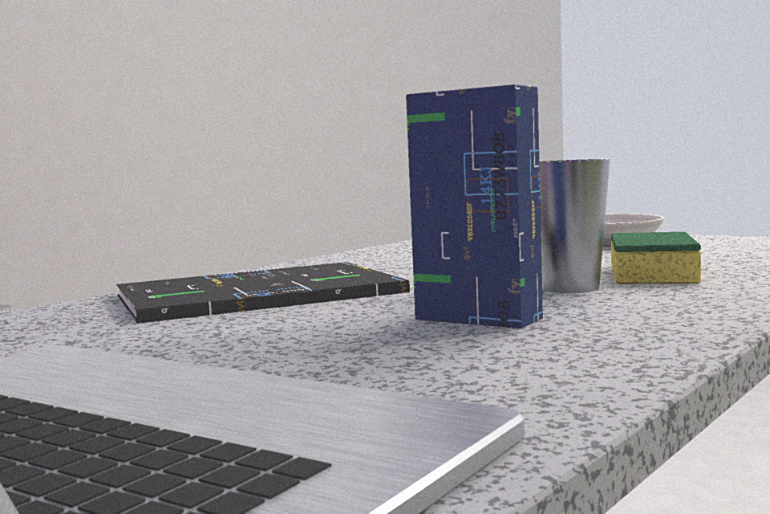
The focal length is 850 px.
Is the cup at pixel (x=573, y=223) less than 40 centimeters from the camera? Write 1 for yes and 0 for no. 0
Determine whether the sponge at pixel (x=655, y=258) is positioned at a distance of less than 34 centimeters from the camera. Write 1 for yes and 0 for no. 0
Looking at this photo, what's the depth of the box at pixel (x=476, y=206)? The box at pixel (x=476, y=206) has a depth from the camera of 61.1 centimeters.
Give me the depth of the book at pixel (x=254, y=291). Seen from the camera, the book at pixel (x=254, y=291) lies at a depth of 75.6 centimeters.
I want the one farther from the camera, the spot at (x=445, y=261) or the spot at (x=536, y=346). Between the spot at (x=445, y=261) and the spot at (x=536, y=346), the greater distance from the camera belongs to the spot at (x=445, y=261).
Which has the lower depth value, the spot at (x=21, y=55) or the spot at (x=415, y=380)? For the spot at (x=21, y=55) versus the spot at (x=415, y=380), closer to the camera is the spot at (x=415, y=380).
